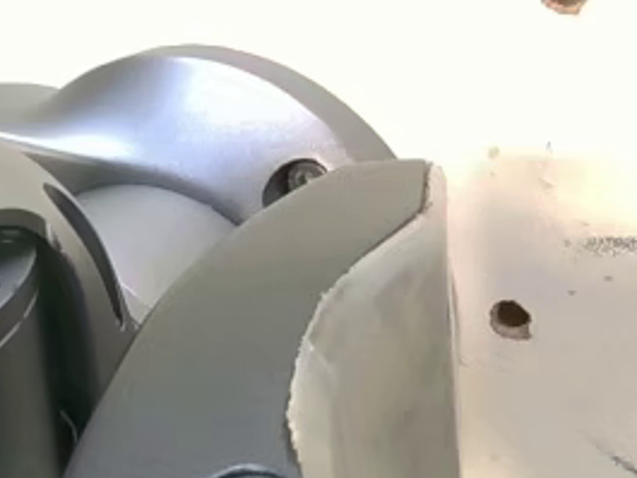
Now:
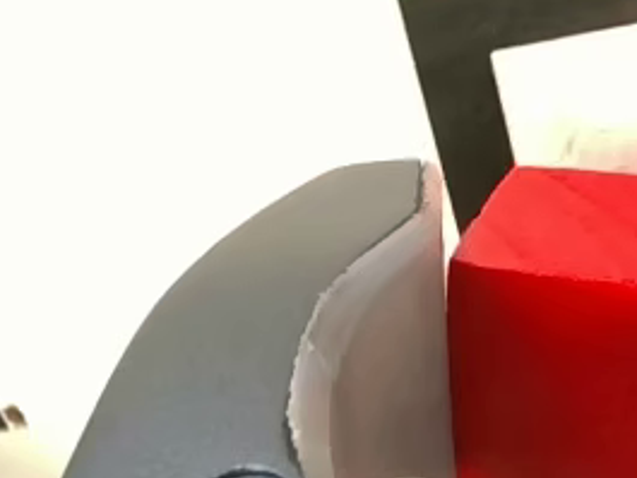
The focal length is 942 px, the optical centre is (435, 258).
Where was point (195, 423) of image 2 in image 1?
on the gripper
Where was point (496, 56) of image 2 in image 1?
out of view
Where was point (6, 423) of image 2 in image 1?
out of view
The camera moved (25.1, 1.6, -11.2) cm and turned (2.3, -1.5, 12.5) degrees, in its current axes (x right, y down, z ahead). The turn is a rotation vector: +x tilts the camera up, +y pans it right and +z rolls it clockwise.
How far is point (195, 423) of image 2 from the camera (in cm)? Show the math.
Match in image 1: it moves with the camera, so can't triangulate
Estimated depth ~ 8.0 cm
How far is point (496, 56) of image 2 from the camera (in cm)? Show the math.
Match in image 1: out of view, so can't triangulate
Estimated depth ~ 20.8 cm
